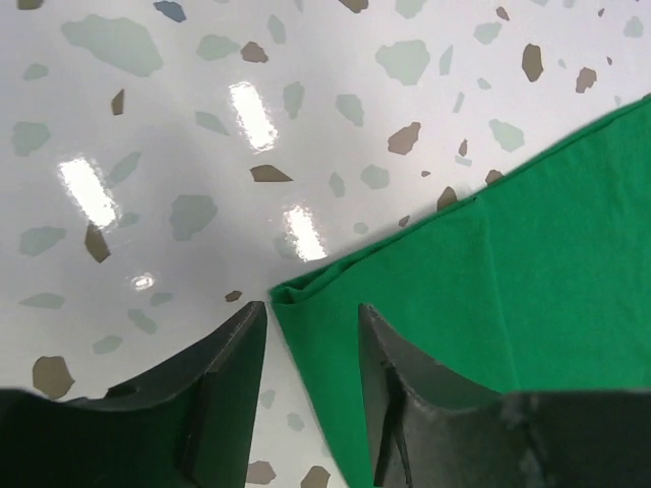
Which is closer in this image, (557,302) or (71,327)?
(71,327)

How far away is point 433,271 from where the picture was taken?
0.683 feet

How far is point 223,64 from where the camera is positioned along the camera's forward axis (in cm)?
16.5

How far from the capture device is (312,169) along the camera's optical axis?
0.183 m

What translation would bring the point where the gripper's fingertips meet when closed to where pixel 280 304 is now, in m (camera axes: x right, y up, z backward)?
(-0.016, -0.002, -0.037)

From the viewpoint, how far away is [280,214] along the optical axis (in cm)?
18.1

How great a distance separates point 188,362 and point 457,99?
17.8 cm

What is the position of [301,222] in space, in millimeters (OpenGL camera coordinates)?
(-14, 12, -184)

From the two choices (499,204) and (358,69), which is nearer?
(358,69)

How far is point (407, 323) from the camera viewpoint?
20.8 cm

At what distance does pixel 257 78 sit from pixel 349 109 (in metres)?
0.043

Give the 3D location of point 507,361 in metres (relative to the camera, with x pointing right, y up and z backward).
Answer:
(0.103, -0.067, -0.232)

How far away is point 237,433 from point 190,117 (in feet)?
0.411

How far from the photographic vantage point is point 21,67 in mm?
145

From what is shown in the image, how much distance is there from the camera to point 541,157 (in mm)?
220

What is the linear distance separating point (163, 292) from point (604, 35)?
272 mm

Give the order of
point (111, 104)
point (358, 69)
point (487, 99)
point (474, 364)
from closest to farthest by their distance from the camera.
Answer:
point (111, 104)
point (358, 69)
point (487, 99)
point (474, 364)

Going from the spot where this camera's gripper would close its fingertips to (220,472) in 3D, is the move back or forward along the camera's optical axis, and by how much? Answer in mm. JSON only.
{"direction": "back", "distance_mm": 65}

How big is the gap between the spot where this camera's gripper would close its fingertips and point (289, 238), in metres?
0.047

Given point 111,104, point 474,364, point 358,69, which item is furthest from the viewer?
point 474,364

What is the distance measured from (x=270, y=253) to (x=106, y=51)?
0.103 m

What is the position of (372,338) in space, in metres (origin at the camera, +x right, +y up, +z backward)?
(0.011, -0.025, -0.108)

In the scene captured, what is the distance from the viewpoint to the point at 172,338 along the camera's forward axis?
0.572ft

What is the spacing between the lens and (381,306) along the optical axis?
20.2 cm

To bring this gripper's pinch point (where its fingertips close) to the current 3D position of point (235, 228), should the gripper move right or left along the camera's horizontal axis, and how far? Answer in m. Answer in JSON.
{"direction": "left", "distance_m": 0.035}

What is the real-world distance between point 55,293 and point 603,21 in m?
0.308

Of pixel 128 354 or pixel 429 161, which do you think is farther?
pixel 429 161
